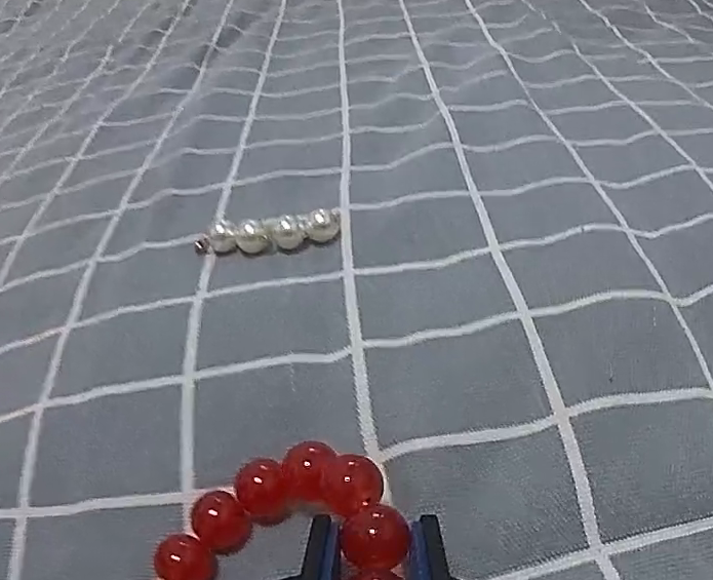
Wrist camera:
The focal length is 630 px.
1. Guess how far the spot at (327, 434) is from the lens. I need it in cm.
15.8 cm.
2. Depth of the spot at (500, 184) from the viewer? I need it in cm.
24.2 cm.
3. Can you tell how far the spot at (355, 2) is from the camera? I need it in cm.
48.1 cm.
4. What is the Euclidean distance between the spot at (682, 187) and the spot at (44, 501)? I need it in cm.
24.9 cm.
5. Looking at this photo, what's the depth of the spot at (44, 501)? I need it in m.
0.151 m.
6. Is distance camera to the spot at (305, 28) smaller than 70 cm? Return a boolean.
True
